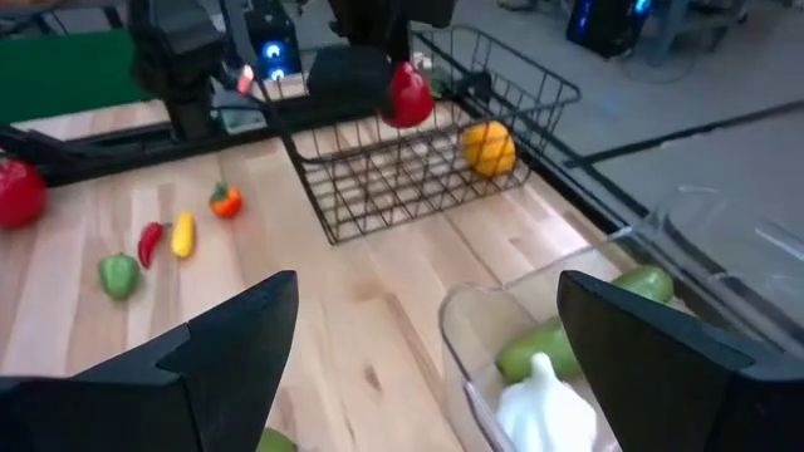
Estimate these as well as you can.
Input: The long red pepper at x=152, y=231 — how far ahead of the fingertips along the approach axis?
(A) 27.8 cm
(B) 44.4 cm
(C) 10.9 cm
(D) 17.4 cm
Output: A
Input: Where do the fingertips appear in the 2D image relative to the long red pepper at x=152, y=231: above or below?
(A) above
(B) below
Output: B
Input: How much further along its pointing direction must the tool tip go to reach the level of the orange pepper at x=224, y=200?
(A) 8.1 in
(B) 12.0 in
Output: B
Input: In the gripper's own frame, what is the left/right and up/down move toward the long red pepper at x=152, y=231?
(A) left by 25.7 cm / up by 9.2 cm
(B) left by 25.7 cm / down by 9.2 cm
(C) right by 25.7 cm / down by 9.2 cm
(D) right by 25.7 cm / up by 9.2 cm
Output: B
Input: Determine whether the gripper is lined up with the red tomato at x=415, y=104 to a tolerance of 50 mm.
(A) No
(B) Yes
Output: B
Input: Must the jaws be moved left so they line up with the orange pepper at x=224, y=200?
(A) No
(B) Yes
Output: B
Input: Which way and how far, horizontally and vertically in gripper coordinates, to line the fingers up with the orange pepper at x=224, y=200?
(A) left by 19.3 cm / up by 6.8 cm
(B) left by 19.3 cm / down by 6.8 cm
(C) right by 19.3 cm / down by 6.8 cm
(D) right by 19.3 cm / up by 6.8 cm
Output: B
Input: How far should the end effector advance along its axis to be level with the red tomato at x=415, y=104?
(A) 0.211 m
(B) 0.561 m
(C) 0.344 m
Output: C
